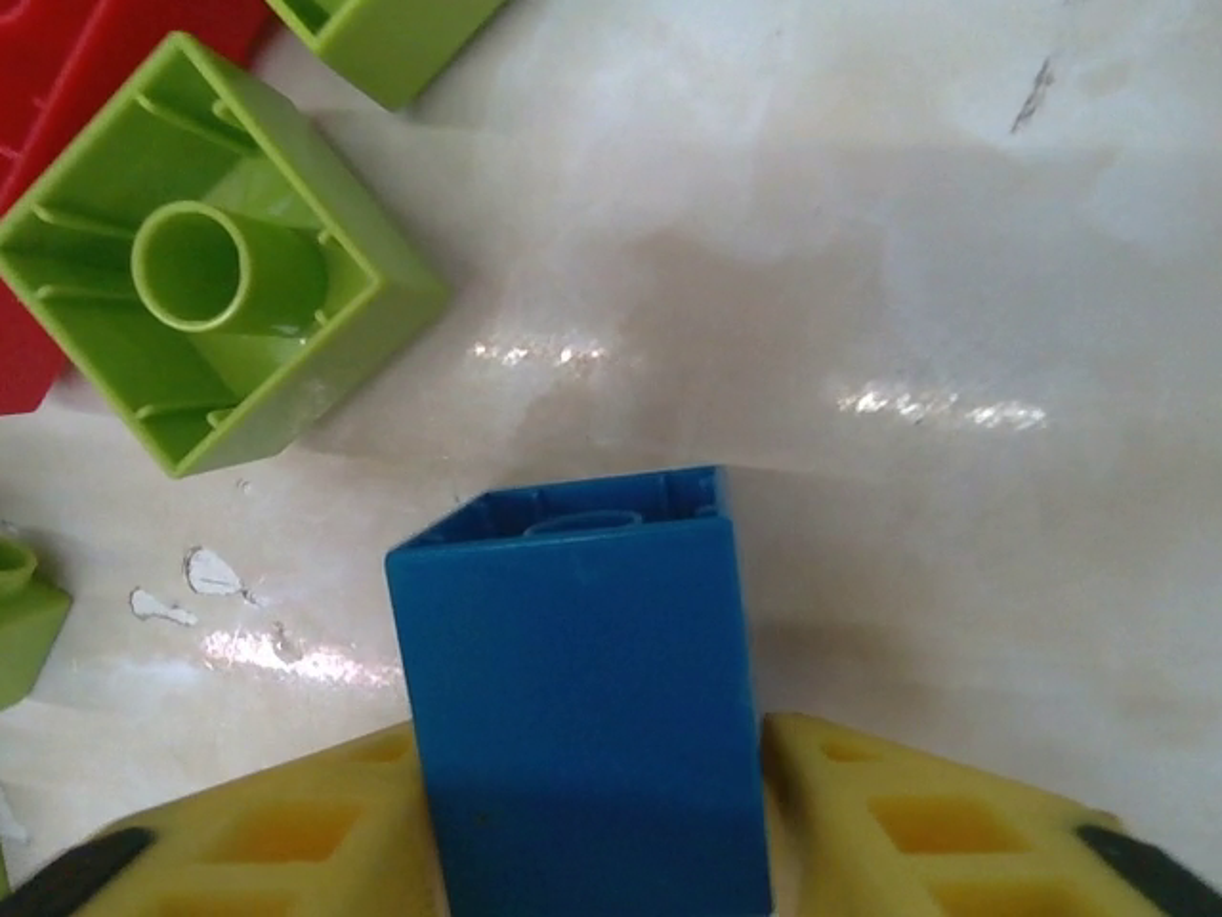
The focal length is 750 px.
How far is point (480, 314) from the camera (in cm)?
9.4
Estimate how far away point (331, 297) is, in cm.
9.2
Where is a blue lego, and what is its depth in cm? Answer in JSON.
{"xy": [569, 621], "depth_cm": 6.9}
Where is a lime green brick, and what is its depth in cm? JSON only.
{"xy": [31, 602], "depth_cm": 10.3}
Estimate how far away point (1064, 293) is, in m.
0.085
